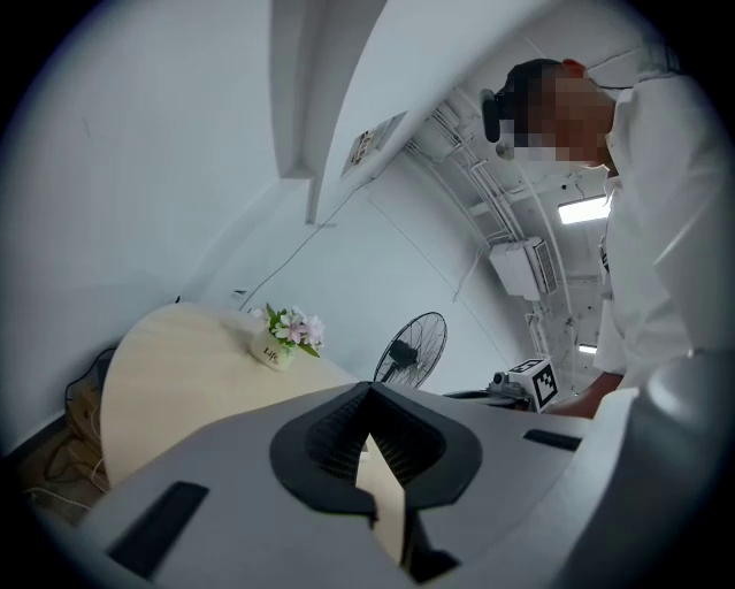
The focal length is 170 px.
1. What depth does the camera see the spot at pixel (231, 300) at, in cm? Format: JSON
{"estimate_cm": 103.5}
2. Of the spot at pixel (489, 175) and the spot at pixel (346, 163), which one is farther from the camera? Format: JSON
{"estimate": "spot at pixel (489, 175)"}
3. Distance between the spot at pixel (296, 151) and the spot at pixel (209, 334) please
(in cm) Format: JSON
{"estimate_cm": 87.4}
4. How much farther off is the spot at pixel (296, 151) than the spot at pixel (244, 319), in cm? Format: JSON
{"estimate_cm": 9.6}
5. Is it the case that the spot at pixel (209, 334) lies farther from the camera than the spot at pixel (298, 242)? Format: JSON
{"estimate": false}
